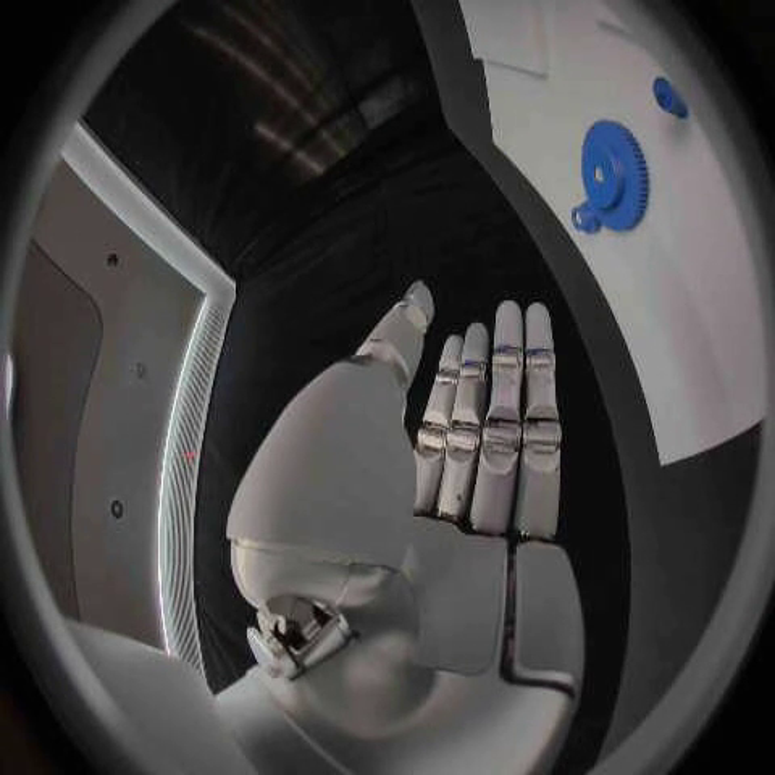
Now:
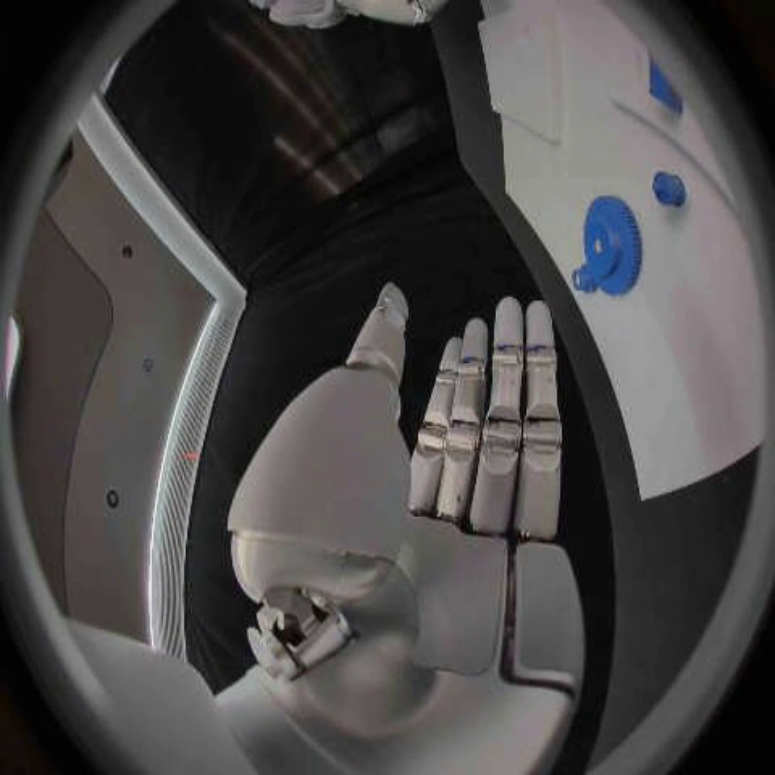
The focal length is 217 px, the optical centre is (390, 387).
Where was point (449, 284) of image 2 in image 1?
[441, 254]
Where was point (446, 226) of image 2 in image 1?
[435, 196]
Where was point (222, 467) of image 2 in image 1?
[222, 464]
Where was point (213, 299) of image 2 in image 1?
[203, 295]
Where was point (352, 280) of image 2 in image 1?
[341, 259]
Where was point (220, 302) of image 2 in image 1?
[209, 297]
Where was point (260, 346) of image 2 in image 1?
[252, 337]
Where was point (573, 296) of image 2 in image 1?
[576, 244]
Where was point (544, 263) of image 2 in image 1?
[540, 213]
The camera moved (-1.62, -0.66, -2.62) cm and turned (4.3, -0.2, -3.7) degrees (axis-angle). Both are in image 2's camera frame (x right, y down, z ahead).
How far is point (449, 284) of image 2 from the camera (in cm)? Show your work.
Same point in image 1: (441, 254)
Lens distortion: too large to triangulate
Depth ≈ 78.7 cm
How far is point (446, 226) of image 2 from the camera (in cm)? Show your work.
Same point in image 1: (435, 196)
Lens distortion: too large to triangulate
Depth ≈ 88.8 cm
